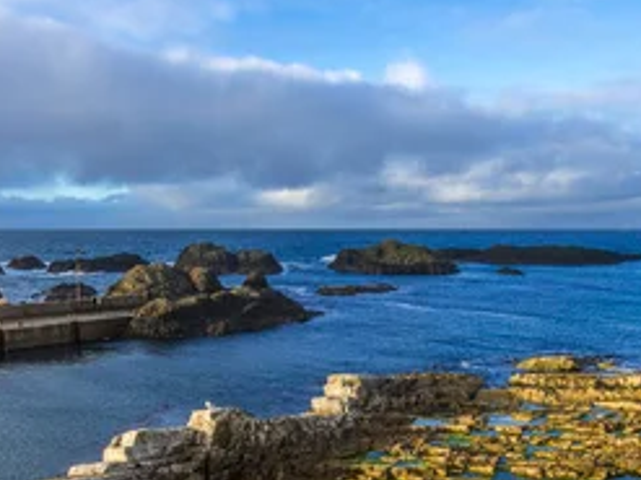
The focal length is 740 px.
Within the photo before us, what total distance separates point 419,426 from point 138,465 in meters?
15.7

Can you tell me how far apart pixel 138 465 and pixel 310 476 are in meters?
7.51

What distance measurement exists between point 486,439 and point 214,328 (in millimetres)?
38739

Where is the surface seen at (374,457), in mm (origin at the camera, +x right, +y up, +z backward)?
(2276, -9232, -30437)

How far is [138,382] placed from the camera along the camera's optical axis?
156ft

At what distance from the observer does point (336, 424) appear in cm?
3218

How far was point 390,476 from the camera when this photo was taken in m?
27.8

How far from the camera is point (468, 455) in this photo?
30.1 metres

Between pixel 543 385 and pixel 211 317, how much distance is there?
34.7 meters

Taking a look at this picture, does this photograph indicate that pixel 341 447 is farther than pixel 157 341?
No

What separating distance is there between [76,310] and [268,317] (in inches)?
719

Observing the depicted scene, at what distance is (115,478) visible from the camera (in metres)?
22.3

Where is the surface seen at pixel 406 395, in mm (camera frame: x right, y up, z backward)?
(4576, -8466, -39118)

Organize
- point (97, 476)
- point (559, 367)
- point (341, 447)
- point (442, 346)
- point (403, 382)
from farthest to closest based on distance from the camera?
point (442, 346), point (559, 367), point (403, 382), point (341, 447), point (97, 476)

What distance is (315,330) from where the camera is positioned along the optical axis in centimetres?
6945

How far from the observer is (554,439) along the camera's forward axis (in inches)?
1277

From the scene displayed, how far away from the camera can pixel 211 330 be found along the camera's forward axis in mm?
66944

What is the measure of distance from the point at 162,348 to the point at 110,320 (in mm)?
7859

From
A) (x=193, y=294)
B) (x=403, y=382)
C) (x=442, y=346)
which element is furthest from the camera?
(x=193, y=294)

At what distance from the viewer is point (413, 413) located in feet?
123

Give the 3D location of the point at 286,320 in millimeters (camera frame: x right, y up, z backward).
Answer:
(-3441, -8388, -74278)

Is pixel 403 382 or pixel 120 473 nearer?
pixel 120 473

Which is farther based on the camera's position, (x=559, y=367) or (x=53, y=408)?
(x=559, y=367)
